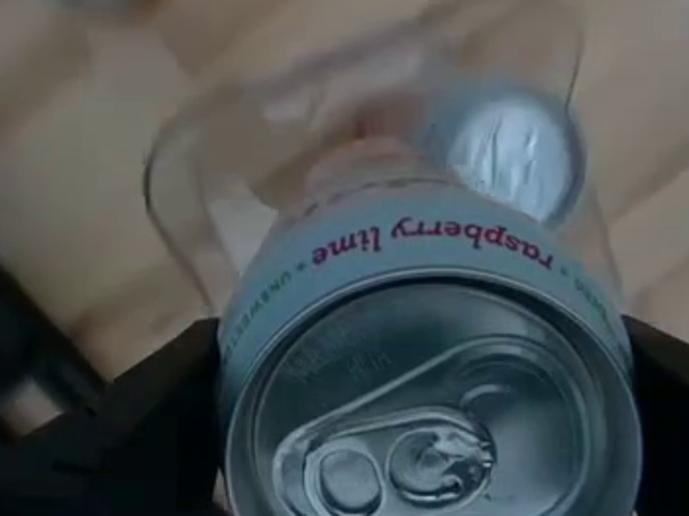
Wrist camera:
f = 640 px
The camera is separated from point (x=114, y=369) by 33.2 cm.
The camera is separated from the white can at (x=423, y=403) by 8.1 cm.
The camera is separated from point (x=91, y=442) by 6.6 cm.
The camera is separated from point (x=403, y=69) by 33.3 cm.
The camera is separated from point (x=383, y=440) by 8.1 cm.
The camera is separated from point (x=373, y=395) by 8.0 cm.
